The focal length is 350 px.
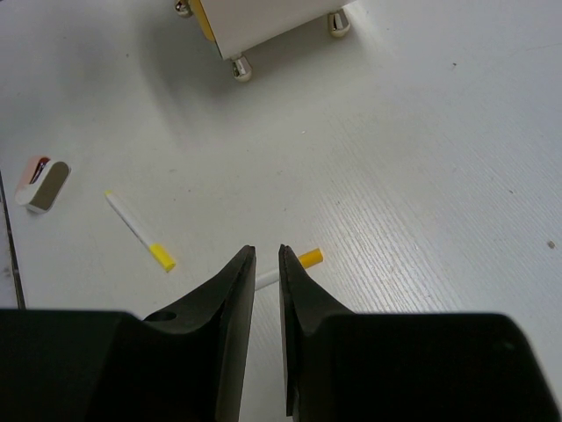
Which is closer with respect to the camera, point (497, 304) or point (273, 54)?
point (497, 304)

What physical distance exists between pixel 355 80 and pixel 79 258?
363 mm

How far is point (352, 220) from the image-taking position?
33.3 cm

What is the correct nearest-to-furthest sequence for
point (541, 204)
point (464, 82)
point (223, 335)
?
point (223, 335) < point (541, 204) < point (464, 82)

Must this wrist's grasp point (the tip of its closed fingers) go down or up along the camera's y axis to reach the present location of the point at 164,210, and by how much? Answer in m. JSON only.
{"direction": "up", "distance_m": 0.023}

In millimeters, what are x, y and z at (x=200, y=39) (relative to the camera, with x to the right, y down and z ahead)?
(-106, -232, 448)

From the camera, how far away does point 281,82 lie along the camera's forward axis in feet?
1.32

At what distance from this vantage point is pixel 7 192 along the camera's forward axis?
420mm

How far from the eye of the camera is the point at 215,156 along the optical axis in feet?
1.26

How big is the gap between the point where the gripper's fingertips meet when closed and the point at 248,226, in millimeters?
202

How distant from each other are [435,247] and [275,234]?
149 millimetres

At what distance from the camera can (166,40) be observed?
18.04 inches

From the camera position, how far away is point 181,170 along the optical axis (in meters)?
0.39

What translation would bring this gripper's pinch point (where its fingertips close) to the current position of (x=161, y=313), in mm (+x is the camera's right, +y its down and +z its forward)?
(-21, 5, -72)

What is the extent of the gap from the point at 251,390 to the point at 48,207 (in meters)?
0.31

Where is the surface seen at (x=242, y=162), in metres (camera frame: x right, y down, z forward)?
(-0.042, -0.059, 0.376)

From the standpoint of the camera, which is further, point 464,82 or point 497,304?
point 464,82

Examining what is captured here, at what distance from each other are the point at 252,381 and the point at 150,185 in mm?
234

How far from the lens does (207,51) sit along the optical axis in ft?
1.44

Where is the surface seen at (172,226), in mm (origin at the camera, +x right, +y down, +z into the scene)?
(-115, 11, 365)

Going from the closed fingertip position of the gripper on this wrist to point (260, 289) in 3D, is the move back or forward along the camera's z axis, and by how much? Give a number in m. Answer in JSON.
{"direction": "forward", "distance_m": 0.176}

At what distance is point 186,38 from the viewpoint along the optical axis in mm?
453

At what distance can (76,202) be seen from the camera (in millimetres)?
396

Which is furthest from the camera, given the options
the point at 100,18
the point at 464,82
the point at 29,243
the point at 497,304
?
the point at 100,18

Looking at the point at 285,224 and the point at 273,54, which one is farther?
the point at 273,54

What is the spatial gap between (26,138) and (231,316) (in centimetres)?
50.0

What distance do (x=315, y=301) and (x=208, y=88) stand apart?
0.39 m
